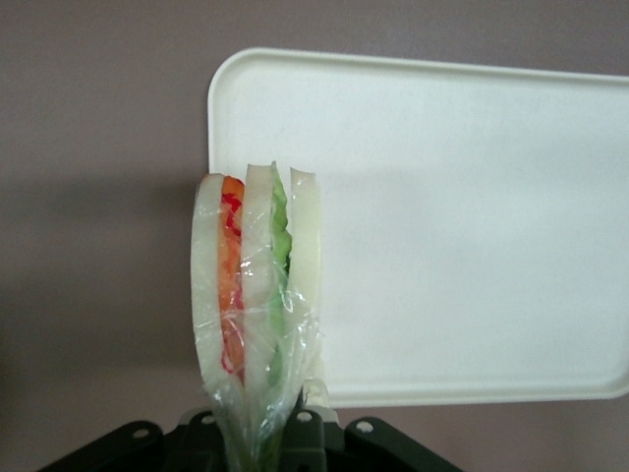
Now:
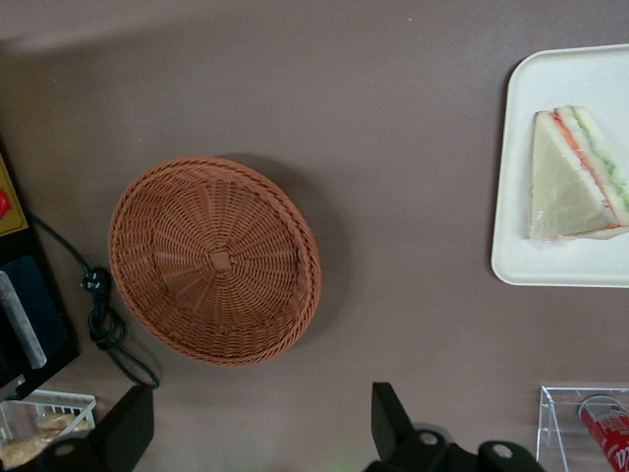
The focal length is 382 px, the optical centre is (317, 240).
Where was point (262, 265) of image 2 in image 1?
out of view
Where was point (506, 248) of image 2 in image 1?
hidden
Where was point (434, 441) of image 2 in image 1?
on the gripper
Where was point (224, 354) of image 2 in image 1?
out of view
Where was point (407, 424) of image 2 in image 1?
on the gripper
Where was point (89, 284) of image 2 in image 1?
out of view
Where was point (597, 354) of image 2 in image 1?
out of view
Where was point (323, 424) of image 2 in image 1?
out of view
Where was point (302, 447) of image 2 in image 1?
out of view
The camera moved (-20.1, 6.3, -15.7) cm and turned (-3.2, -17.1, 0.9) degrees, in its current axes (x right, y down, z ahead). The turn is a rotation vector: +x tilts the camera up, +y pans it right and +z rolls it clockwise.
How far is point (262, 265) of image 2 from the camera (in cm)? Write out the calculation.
Same point in image 1: out of view, so can't triangulate
Estimated depth ≈ 52.0 cm
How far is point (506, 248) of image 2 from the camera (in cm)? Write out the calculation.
Same point in image 1: hidden, so can't triangulate
Estimated depth ≈ 46.5 cm
